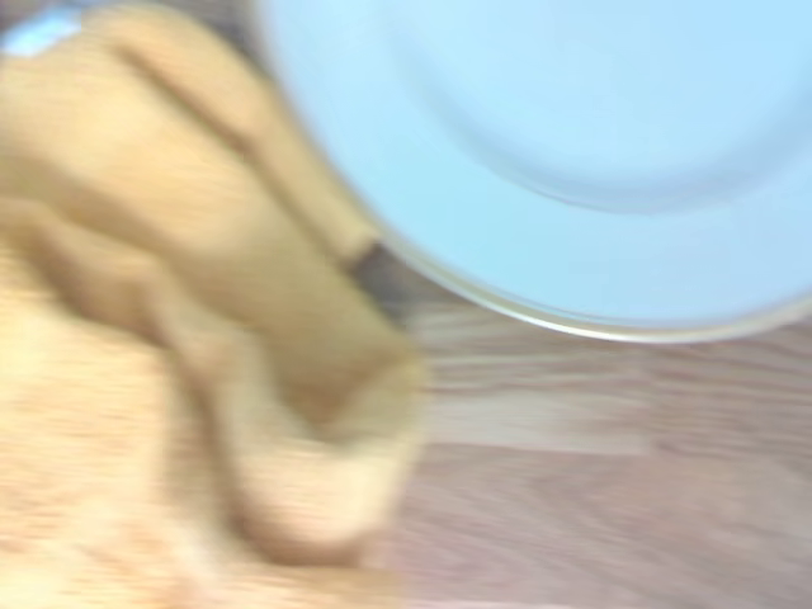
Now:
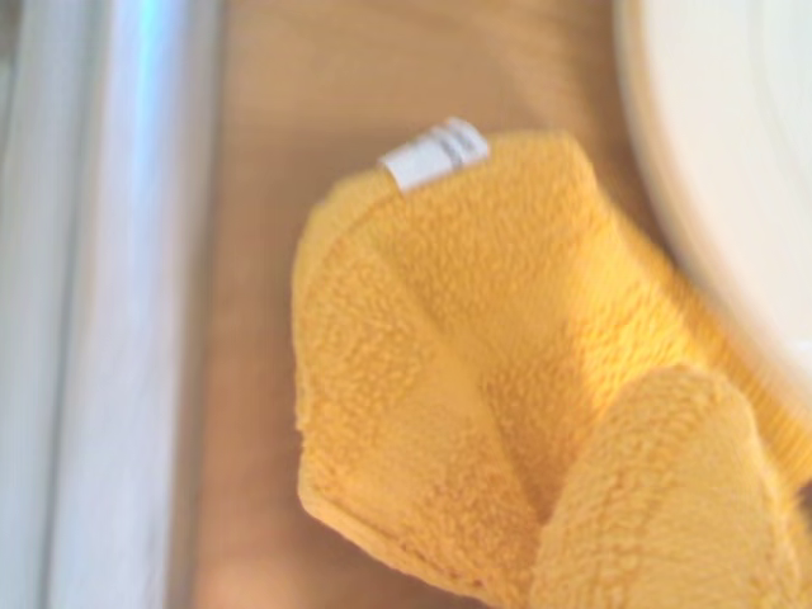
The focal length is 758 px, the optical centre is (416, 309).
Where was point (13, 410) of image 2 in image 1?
out of view
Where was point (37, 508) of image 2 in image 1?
out of view
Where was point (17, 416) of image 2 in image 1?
out of view
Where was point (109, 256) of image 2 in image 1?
out of view
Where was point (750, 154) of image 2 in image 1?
[371, 30]
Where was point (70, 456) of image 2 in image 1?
out of view
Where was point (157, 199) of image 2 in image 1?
out of view
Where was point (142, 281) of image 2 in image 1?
out of view
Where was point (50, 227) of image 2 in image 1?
out of view
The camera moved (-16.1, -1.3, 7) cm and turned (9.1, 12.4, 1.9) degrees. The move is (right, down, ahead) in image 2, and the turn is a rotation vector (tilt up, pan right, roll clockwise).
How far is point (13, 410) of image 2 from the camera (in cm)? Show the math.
Same point in image 1: out of view, so can't triangulate
Estimated depth ~ 14.8 cm
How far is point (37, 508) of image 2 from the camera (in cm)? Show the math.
Same point in image 1: out of view, so can't triangulate
Estimated depth ~ 14.6 cm
